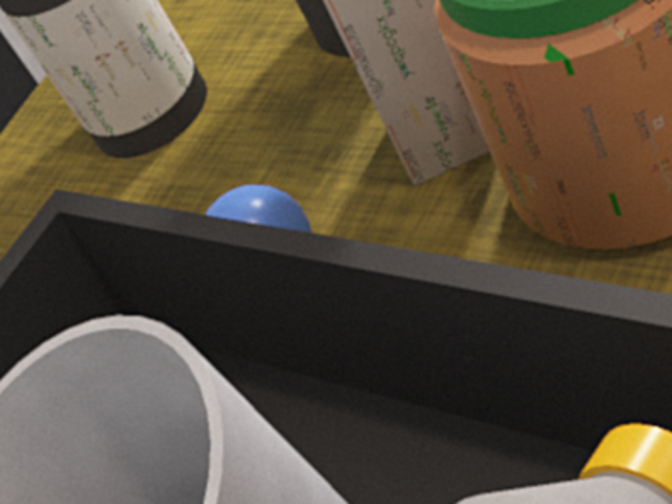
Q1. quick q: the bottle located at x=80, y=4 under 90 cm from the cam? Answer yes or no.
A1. Yes.

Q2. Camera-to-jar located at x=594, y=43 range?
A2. About 35.6 cm.

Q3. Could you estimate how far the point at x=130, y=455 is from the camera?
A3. About 30.8 cm.

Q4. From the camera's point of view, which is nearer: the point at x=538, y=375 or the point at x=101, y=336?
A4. The point at x=101, y=336.

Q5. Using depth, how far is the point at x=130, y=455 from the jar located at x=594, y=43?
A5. About 17.2 cm.

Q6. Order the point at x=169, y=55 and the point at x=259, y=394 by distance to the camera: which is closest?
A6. The point at x=259, y=394.

